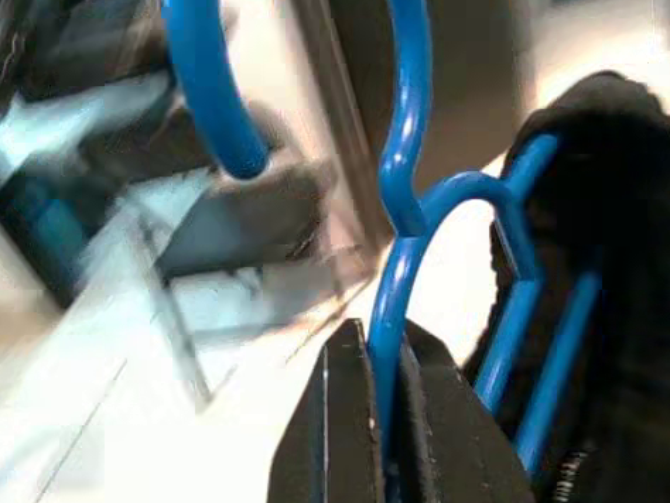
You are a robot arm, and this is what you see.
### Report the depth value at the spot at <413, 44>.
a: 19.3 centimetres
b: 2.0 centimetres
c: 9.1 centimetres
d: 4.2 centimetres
c

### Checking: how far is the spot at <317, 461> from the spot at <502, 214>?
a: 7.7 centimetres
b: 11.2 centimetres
a

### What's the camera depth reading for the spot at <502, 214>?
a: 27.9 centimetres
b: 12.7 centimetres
b

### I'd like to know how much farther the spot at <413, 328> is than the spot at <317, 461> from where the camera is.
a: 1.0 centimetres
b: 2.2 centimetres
b

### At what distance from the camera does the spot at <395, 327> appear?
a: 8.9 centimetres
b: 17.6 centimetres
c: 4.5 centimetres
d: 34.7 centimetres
a

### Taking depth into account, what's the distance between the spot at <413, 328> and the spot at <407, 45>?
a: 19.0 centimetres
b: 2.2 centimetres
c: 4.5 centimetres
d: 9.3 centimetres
c

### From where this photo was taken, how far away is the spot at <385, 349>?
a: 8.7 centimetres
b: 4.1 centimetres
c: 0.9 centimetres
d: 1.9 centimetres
a

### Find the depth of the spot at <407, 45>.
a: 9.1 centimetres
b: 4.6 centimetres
a

